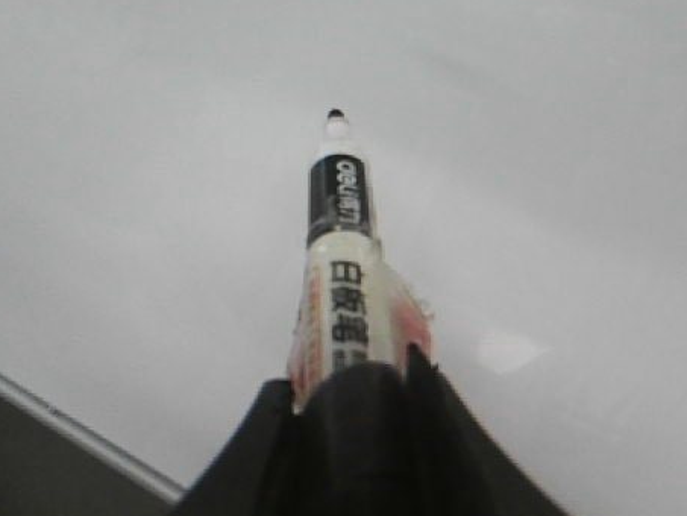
* **camera range to the surface at [463, 324]:** 12 inches
* **nearest to cam (the surface at [607, 342]|the marker at pixel [346, 278]):** the marker at pixel [346, 278]
* **the surface at [467, 202] camera depth:** 11 inches
* **shallower of the surface at [182, 166] and the surface at [38, 272]:** the surface at [182, 166]
